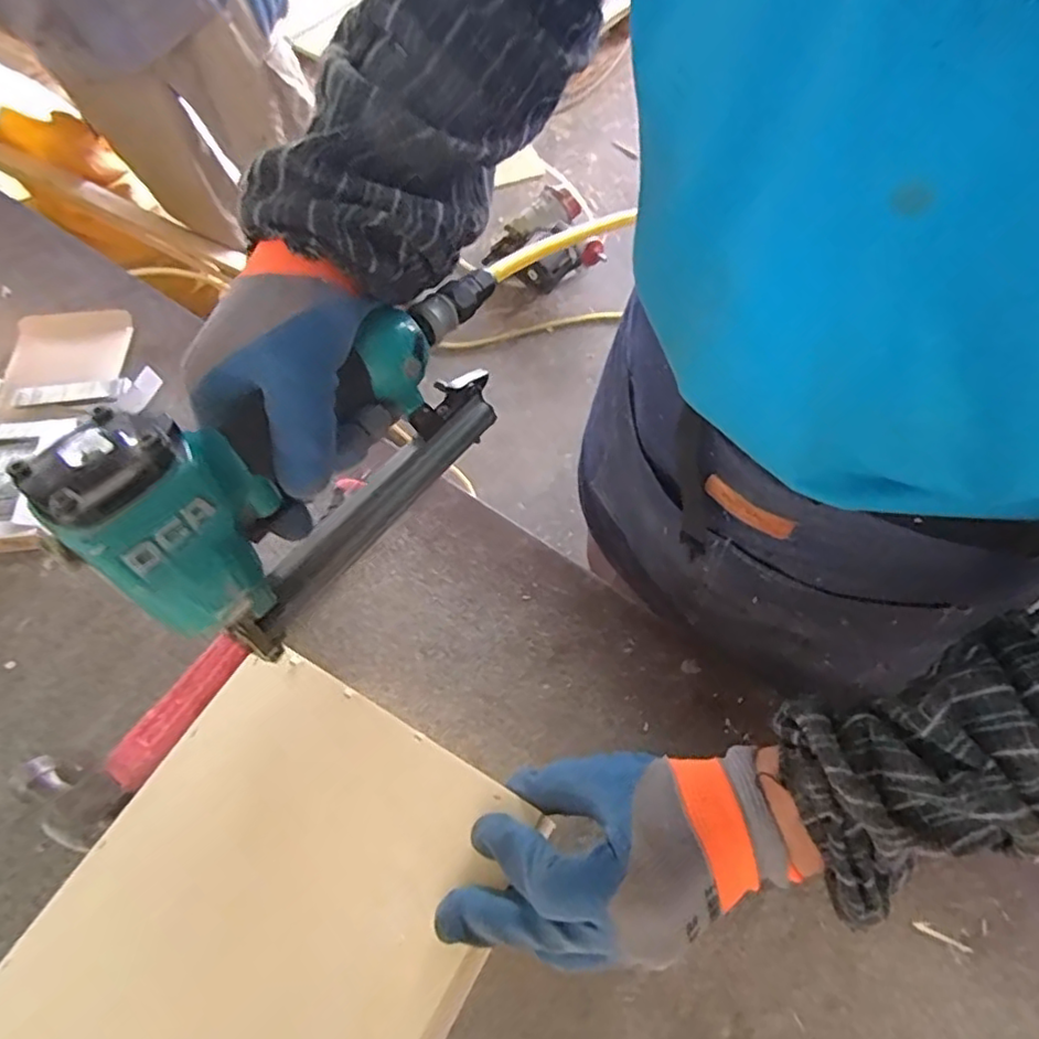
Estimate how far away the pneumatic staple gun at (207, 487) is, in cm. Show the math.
Edge pixels: (7, 470), (487, 297)
Real size ≈ 27.5 cm
Size in pixels = sqrt((487 - 7)^2 + (470 - 297)^2) = 510 px
Focal length ≈ 650 px
Distance from the camera = focal length * real size / size in pixels = 650 * 27.5 / 510 = 35.0 cm
